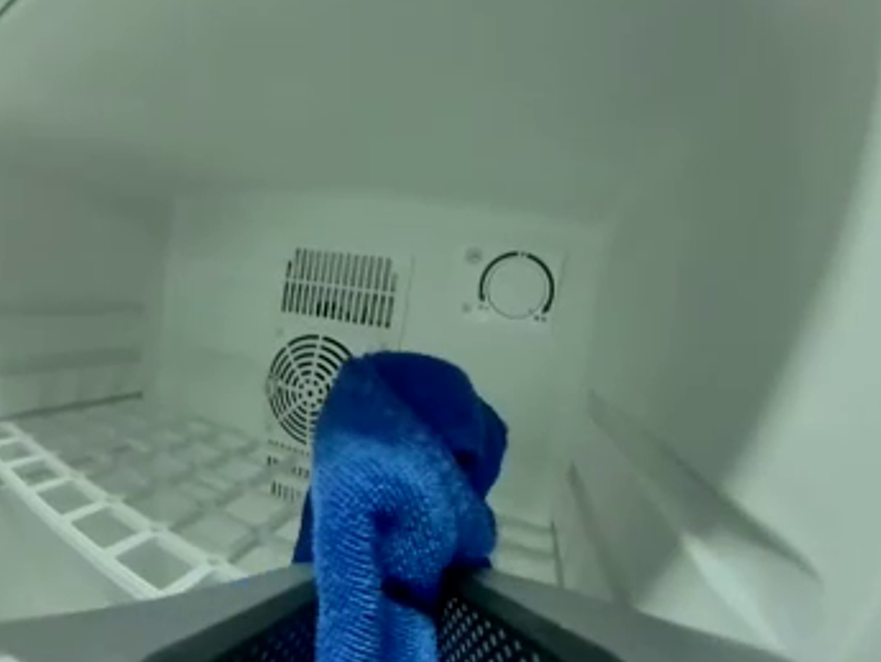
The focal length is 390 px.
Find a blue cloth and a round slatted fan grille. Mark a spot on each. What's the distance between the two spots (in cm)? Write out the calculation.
Blue cloth: pixel (404, 448), depth ≈ 9.1 cm
Round slatted fan grille: pixel (302, 371), depth ≈ 26.9 cm
Gap across the image ≈ 7.1 cm
Depth gap = 26.9 − 9.1 = 17.8 cm
Total distance = √(gap across the image² + depth gap²) = √(7.1² + 17.8²) = 19.2 cm
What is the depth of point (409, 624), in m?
0.088
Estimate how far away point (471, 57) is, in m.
0.093
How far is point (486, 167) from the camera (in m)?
0.171
